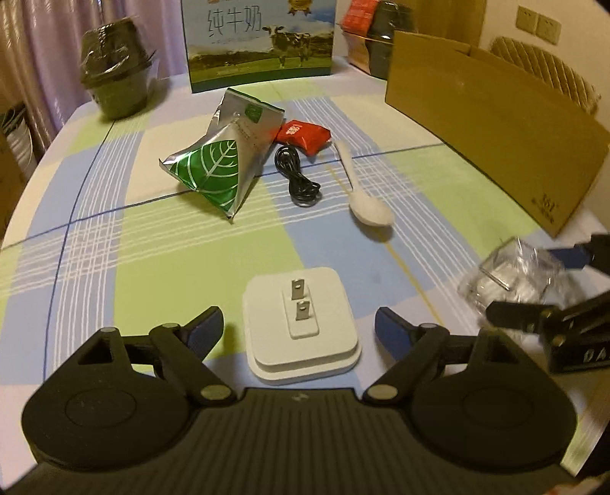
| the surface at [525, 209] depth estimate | 25.6 centimetres |
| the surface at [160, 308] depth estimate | 17.9 centimetres |
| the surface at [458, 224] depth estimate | 23.9 centimetres |
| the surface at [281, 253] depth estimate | 21.5 centimetres |
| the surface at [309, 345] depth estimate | 13.1 centimetres |
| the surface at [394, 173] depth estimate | 28.9 centimetres |
